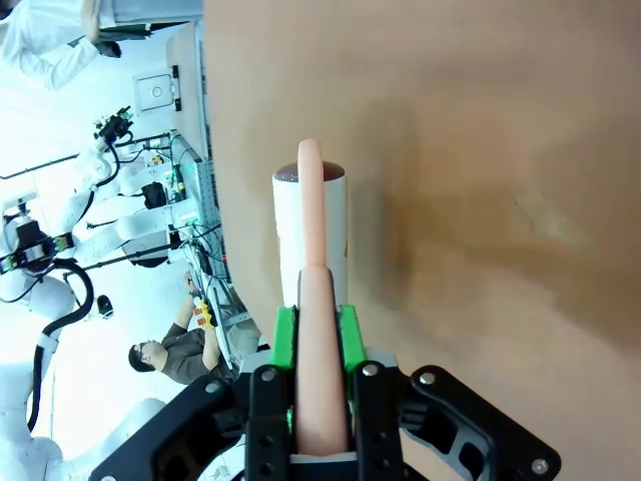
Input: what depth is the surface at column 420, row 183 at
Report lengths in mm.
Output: 184 mm
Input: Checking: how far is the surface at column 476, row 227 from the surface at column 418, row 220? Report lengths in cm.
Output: 4.1 cm
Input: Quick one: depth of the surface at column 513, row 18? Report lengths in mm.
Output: 106 mm
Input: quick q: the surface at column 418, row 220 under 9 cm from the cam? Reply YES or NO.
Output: NO
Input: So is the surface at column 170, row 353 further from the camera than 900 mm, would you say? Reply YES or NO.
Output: YES
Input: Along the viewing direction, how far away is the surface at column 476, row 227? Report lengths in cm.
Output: 15.6 cm
